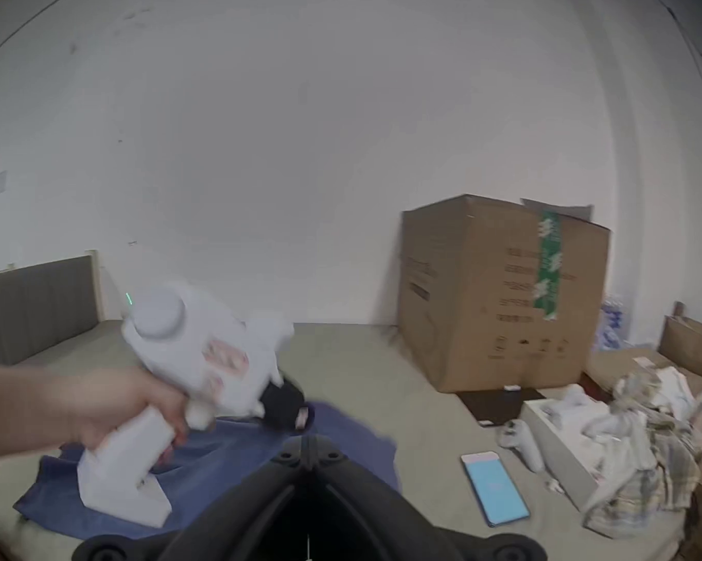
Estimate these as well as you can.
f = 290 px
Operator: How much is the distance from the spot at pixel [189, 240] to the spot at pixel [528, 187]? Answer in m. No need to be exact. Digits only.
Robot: 1.7
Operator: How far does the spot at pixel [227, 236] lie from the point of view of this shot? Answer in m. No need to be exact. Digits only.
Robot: 1.2
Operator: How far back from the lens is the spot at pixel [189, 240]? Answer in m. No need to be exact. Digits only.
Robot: 1.2
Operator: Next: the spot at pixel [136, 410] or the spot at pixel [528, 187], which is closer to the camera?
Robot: spot at pixel [136, 410]
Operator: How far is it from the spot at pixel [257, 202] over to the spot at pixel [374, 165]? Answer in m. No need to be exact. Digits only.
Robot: 0.5
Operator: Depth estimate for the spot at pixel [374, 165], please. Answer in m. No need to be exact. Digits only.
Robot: 1.2
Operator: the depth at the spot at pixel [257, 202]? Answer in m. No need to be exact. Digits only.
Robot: 1.2
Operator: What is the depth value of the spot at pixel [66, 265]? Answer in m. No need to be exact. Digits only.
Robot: 0.9
